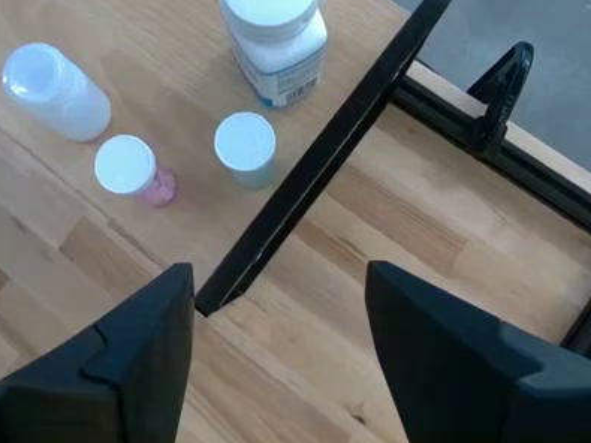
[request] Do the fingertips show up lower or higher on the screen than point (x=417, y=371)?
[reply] Higher
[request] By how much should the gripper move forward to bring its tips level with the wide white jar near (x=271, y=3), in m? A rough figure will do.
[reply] Around 0.11 m
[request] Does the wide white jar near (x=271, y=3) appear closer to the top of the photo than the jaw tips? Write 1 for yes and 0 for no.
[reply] 1
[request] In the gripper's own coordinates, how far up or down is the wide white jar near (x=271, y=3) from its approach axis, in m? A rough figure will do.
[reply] 0.06 m up
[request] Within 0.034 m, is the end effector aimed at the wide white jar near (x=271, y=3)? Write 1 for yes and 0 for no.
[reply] 0
